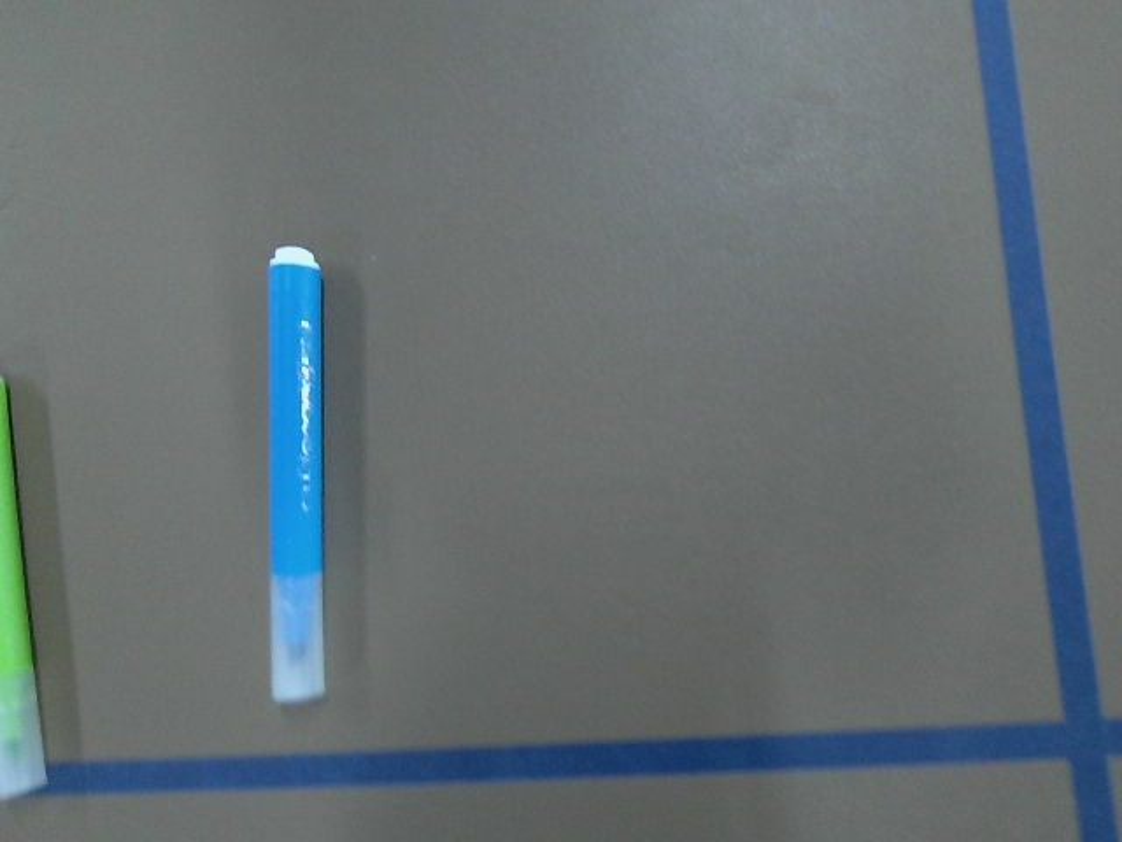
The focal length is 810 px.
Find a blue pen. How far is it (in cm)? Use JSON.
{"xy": [293, 271], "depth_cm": 23.6}
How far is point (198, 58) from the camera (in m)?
0.259
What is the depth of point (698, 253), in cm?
23.8
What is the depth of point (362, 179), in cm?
25.0
